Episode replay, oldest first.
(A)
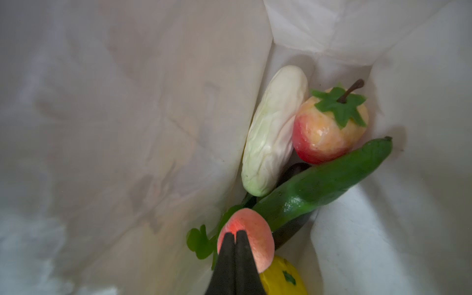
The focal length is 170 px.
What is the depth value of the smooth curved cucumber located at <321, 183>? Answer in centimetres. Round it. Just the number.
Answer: 12
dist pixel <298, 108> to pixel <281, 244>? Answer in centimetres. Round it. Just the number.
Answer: 13
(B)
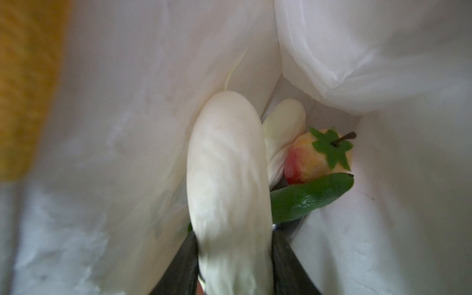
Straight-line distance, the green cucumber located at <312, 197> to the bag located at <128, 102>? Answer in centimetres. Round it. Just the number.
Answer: 13
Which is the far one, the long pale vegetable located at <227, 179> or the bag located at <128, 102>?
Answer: long pale vegetable
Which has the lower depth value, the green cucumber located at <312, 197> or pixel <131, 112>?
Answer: pixel <131, 112>
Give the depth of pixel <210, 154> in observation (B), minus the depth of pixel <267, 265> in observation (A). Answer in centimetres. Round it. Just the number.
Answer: -2
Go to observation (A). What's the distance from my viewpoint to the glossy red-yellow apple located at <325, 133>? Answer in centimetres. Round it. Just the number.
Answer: 12
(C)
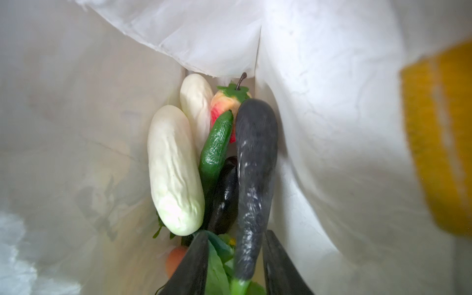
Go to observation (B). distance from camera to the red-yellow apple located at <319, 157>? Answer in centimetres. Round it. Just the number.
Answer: 13
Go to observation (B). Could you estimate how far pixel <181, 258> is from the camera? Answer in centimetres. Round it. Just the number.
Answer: 7
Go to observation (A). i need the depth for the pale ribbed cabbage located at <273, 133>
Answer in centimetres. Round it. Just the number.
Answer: 16
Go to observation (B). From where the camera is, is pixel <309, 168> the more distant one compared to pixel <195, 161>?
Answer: yes
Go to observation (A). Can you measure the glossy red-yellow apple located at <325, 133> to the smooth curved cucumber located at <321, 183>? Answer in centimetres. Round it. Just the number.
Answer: 4
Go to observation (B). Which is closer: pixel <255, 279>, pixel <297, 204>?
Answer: pixel <255, 279>
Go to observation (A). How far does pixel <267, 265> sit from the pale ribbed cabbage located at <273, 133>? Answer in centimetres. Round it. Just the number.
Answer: 10
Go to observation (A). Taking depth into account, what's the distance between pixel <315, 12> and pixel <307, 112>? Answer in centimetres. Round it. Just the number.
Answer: 7
